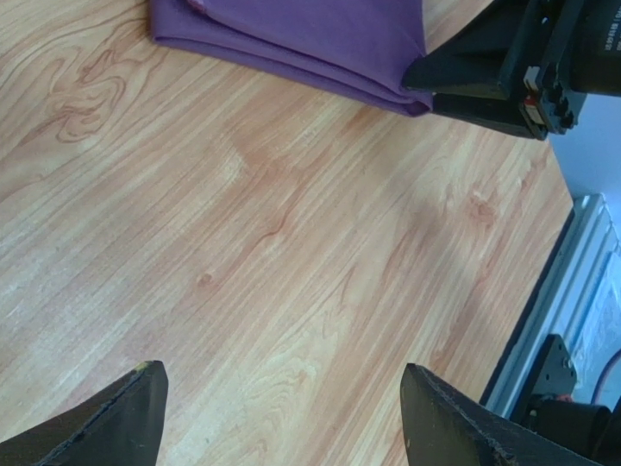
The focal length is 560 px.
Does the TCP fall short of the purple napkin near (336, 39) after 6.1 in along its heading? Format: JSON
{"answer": true}

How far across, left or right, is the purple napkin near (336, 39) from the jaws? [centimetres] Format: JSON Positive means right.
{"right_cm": 2.9}

